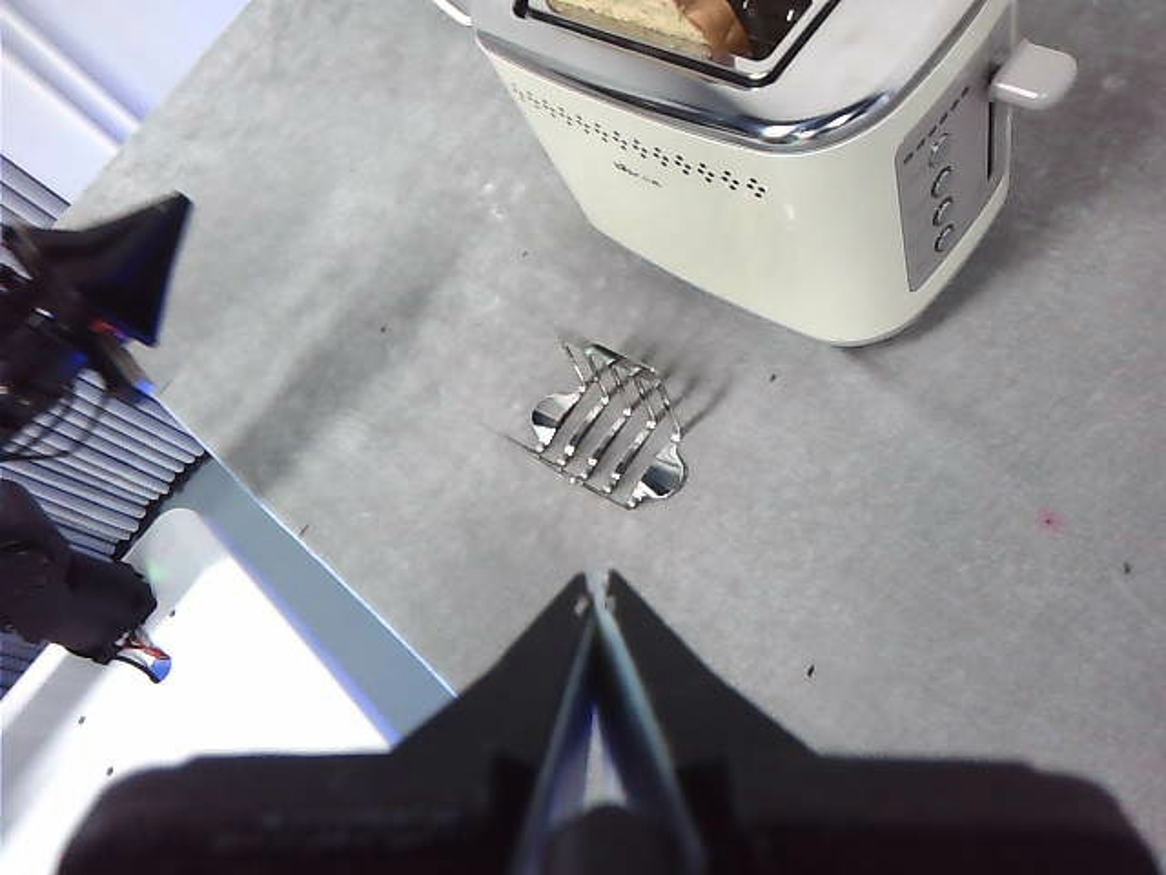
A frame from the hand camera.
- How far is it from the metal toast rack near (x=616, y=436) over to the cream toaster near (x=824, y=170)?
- 217 millimetres
